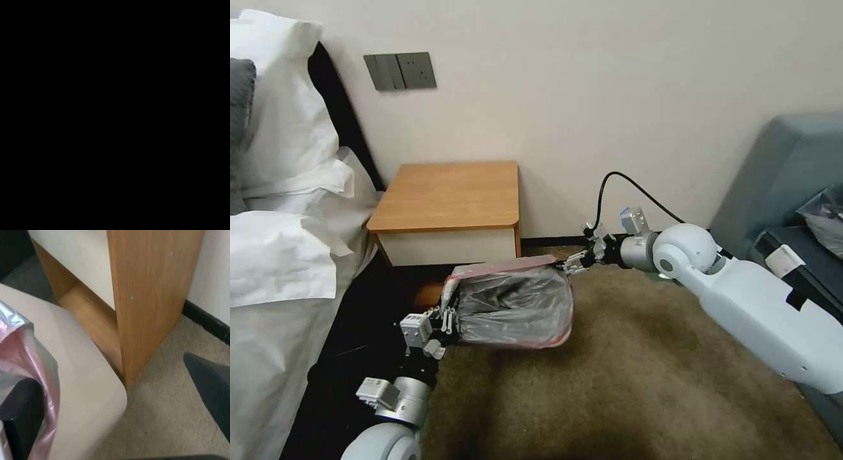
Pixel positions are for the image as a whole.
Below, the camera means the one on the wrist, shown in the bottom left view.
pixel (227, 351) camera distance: 52.8 cm.
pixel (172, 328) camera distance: 58.7 cm.
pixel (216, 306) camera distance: 50.6 cm.
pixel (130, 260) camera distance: 24.5 cm.
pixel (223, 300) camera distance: 48.1 cm.
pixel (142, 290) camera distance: 31.2 cm.
